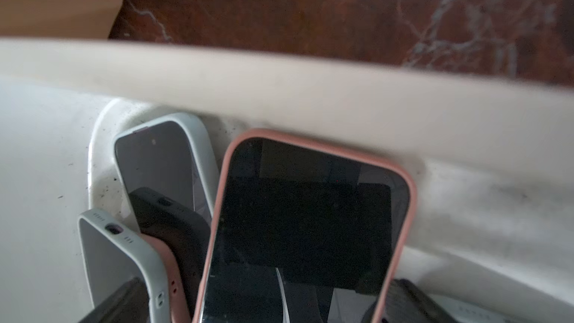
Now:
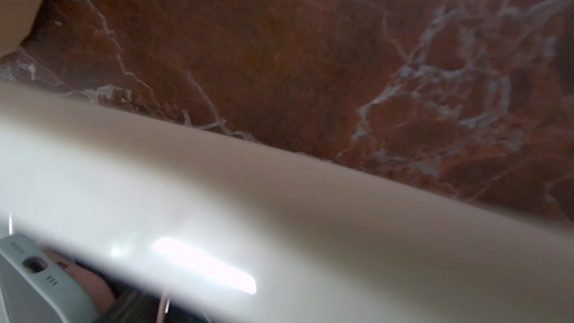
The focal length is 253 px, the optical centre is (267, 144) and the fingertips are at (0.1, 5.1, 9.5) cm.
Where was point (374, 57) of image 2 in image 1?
[391, 38]
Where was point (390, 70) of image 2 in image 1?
[406, 47]
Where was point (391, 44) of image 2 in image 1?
[405, 25]
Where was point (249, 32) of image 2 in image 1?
[283, 26]
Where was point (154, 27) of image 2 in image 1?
[203, 30]
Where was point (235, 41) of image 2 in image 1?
[271, 35]
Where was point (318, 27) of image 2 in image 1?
[341, 17]
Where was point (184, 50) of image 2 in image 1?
[228, 46]
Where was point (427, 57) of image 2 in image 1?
[438, 33]
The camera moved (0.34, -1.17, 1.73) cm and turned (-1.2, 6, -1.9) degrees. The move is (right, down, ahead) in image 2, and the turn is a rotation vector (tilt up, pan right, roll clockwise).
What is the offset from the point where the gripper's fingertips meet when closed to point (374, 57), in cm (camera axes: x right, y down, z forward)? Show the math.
In image 1: (391, 38)
Lens distortion: small, but non-square pixels can throw off triangulation
Depth by eye ≈ 8.0 cm
Right of the camera ≈ 3.4 cm
Down from the camera ≈ -2.6 cm
From the fingertips = (right, down, depth) - fingertips = (3.4, -2.6, 8.0) - (0.1, 5.1, 9.5) = (3.3, -7.7, -1.5) cm
If I closed now, would that point be between the fingertips? no
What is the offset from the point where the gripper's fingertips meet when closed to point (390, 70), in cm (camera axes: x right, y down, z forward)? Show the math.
In image 1: (406, 47)
Lens distortion: small, but non-square pixels can throw off triangulation
Depth by eye ≈ 8.0 cm
Right of the camera = (x - centre x) · depth / focal length = (390 - 267) · 8.0 / 253 = 3.9 cm
Down from the camera = (y - centre y) · depth / focal length = (70 - 144) · 8.0 / 253 = -2.3 cm
From the fingertips = (right, down, depth) - fingertips = (3.9, -2.3, 8.0) - (0.1, 5.1, 9.5) = (3.8, -7.4, -1.5) cm
If I closed now, would that point be between the fingertips? no
